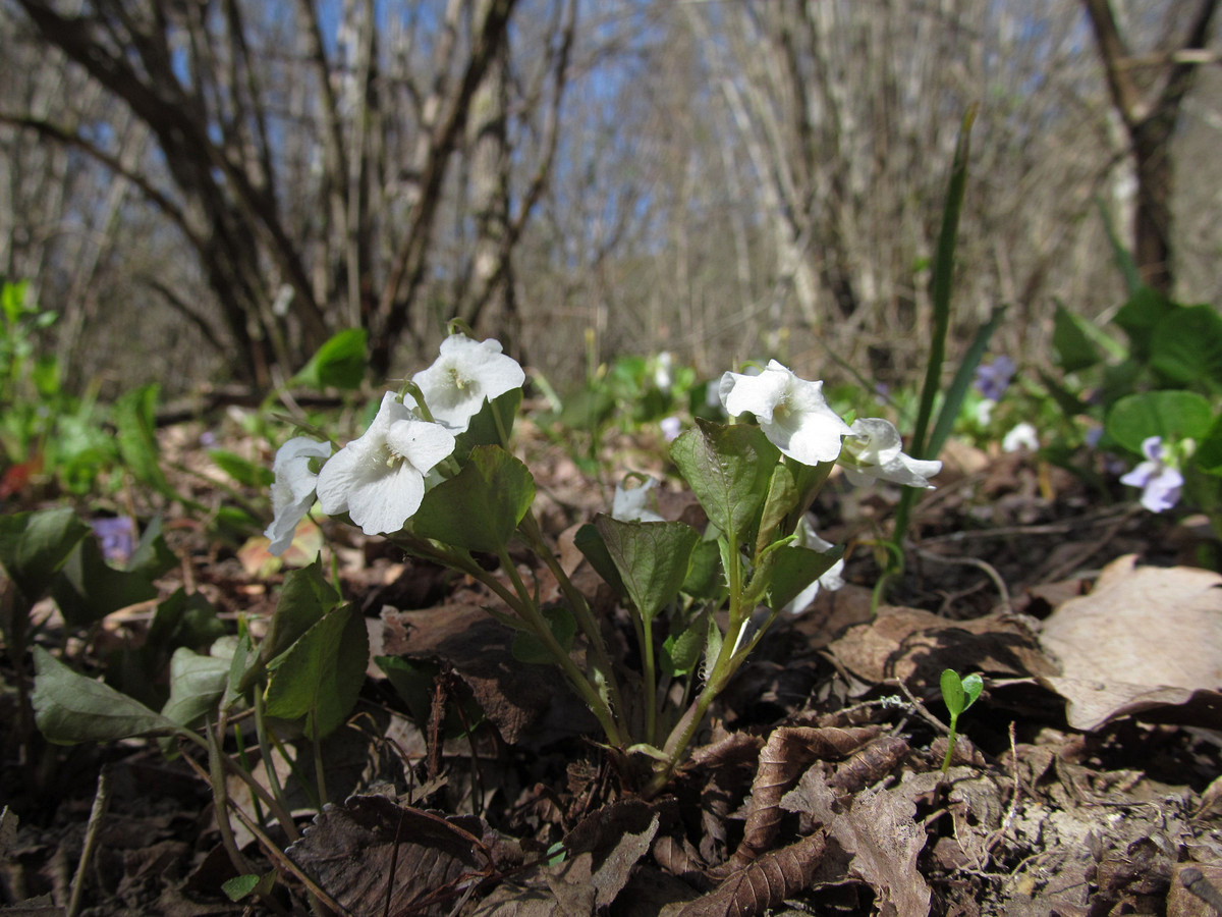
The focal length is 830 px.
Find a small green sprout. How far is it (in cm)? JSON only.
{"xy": [957, 704], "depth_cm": 12.4}
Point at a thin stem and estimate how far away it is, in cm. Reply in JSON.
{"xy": [576, 607], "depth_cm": 13.5}
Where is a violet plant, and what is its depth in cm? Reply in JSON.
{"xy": [633, 549], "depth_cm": 12.2}
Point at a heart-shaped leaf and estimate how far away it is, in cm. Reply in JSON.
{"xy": [86, 707], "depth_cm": 13.1}
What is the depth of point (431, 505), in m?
0.112
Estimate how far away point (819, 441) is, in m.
0.113
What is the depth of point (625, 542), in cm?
12.1
